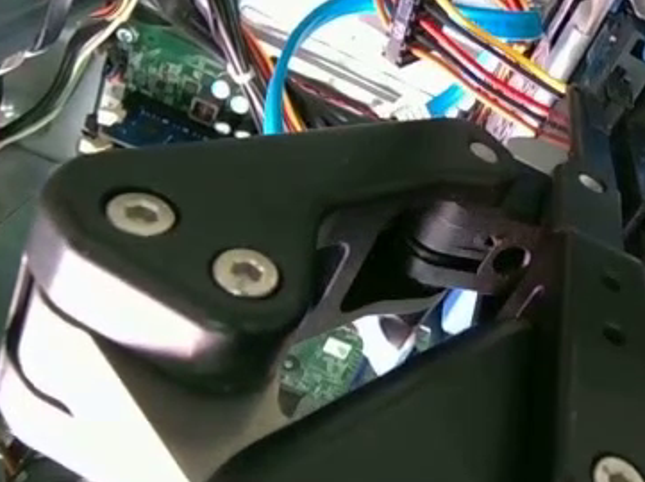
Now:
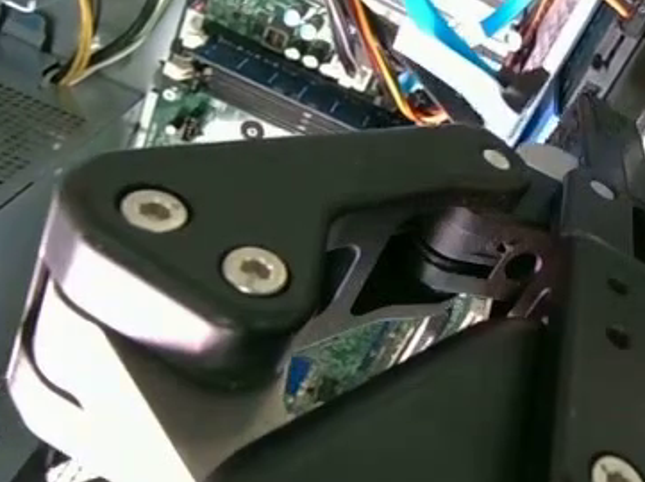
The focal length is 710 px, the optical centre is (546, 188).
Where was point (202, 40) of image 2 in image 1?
[119, 116]
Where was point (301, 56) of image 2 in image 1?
[232, 130]
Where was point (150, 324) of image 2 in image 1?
on the gripper
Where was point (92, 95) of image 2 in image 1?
[8, 168]
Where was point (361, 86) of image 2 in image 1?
hidden
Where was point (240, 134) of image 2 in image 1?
hidden
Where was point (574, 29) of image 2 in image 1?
hidden
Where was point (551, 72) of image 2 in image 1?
hidden
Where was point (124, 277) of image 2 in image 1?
on the gripper
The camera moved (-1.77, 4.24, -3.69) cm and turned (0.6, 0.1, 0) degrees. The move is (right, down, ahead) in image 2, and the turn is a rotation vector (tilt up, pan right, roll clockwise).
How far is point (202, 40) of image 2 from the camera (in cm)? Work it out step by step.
Match in image 1: (119, 116)
Lens distortion: small
Corrected for the turn = (119, 116) rotated by (-0.6, -0.1, 0) degrees = (118, 123)
Parallax in x = 118 - 202 = -84 px
Pixels from centre = 118 - 546 = -428 px
Depth = (focal length × move right - pixels from centre × move ahead) / parallax = (710 × (-1.77) - (-428) × (-3.69)) / (-84) = (-1256.7 - 1579.32) / (-84) = -2836.02 / (-84) = 33.8 cm
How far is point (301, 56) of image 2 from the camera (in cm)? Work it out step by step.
Match in image 1: (232, 130)
Lens distortion: small
Corrected for the turn = (232, 130) rotated by (-0.6, -0.1, 0) degrees = (231, 137)
Parallax in y = 137 - 56 = 81 px
Pixels from centre = 137 - 188 = -51 px
Depth = (focal length × move down - pixels from centre × move ahead) / parallax = (710 × 4.24 - (-51) × (-3.69)) / 81 = (3010.4 - 188.19) / 81 = 2822.21 / 81 = 34.8 cm
